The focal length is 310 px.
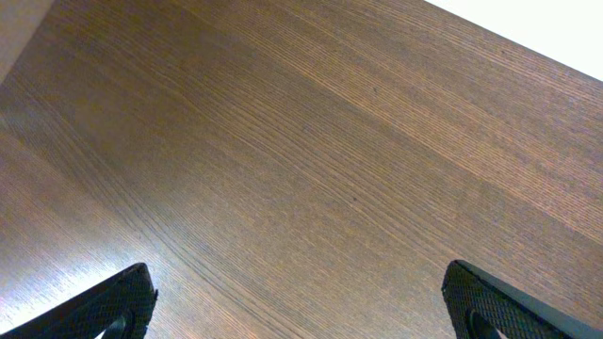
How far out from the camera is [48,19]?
0.450m

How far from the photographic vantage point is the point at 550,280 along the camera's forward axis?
0.303 metres

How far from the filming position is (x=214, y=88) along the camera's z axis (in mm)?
390

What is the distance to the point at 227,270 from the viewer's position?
0.358m

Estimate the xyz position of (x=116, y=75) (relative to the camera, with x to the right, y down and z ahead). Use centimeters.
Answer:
(-25.6, -13.0, 41.8)

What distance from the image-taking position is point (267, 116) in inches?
14.72

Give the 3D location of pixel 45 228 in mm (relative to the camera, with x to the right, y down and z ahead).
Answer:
(-345, 78, 406)

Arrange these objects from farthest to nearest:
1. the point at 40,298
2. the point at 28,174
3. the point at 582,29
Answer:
the point at 28,174, the point at 40,298, the point at 582,29

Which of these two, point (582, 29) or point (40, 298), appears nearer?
point (582, 29)

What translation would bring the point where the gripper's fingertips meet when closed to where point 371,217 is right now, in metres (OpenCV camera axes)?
(0.078, 0.018, 0.244)

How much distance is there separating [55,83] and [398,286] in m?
0.531

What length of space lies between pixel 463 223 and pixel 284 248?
0.643 feet

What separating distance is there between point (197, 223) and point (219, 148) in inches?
3.76

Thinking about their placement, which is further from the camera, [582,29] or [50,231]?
[50,231]

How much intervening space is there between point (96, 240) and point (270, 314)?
9.68 inches

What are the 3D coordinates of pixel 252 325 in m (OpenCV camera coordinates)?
(-0.057, 0.176, 0.346)

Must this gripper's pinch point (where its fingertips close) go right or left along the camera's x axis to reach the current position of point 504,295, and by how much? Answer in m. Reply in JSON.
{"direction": "right", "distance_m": 0.047}

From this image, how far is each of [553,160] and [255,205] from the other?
0.324m

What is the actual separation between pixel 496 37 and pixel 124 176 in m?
0.479

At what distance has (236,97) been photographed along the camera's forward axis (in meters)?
0.384

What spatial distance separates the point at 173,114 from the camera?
0.395 metres

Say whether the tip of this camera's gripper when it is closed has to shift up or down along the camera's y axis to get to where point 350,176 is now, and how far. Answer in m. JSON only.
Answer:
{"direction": "up", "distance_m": 0.026}

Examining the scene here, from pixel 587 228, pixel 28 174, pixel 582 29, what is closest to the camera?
pixel 587 228

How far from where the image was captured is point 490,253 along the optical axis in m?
0.315

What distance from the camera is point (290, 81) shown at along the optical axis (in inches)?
14.73

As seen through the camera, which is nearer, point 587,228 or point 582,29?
point 587,228

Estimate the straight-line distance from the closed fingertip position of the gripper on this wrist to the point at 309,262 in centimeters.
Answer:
25.8
